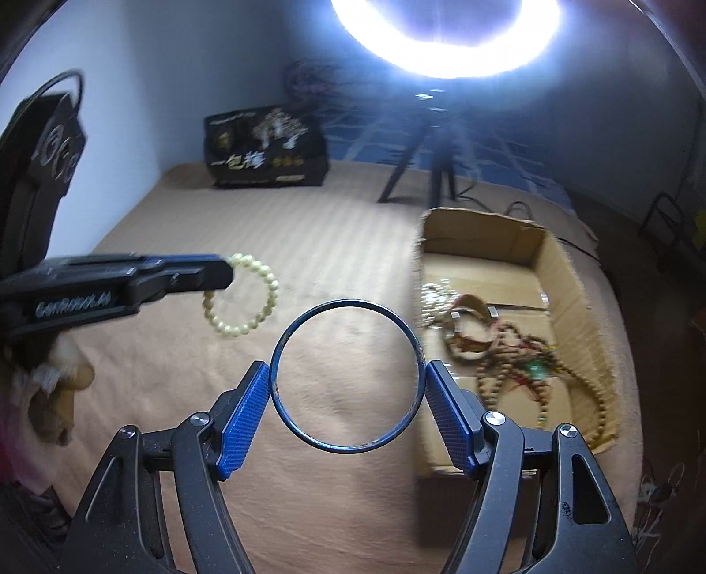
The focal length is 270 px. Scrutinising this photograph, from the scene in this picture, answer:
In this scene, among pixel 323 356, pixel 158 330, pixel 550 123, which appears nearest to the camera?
pixel 323 356

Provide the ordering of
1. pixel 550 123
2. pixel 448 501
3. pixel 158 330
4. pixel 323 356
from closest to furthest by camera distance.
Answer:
pixel 448 501, pixel 323 356, pixel 158 330, pixel 550 123

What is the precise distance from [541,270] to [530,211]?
18.4 centimetres

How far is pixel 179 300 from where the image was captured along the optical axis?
29.3cm

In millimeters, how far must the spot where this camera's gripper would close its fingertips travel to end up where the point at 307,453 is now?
109

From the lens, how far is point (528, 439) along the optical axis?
62 millimetres

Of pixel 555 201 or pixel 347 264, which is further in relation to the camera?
pixel 555 201

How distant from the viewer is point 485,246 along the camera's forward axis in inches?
11.82

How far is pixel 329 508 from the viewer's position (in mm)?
155

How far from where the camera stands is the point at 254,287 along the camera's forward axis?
30.1 cm

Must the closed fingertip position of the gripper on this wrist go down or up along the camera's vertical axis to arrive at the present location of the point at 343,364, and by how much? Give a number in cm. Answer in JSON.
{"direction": "down", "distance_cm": 2.6}

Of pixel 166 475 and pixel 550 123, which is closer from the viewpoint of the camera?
pixel 166 475

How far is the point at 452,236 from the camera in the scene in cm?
30.1

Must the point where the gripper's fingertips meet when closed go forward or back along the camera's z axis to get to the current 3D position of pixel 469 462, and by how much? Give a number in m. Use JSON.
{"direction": "back", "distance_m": 0.069}

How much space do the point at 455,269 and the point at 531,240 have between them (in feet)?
0.361

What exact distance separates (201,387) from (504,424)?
0.811ft

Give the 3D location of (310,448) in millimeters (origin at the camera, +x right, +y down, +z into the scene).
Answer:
(-29, 122, 187)

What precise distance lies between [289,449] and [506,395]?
0.188m

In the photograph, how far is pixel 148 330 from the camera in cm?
26.4

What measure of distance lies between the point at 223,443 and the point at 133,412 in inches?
9.58

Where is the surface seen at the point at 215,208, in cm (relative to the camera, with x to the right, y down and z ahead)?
(-23.8, -15.3, 43.0)

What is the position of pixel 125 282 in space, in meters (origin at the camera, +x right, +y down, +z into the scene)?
(-0.085, -0.004, 0.079)

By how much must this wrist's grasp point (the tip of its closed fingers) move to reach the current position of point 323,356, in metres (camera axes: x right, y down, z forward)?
(-0.023, 0.020, 0.112)

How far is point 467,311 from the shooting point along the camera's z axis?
25.9cm

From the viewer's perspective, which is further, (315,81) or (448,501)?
(315,81)

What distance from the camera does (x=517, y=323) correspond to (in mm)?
245

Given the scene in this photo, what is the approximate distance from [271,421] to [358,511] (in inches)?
4.02
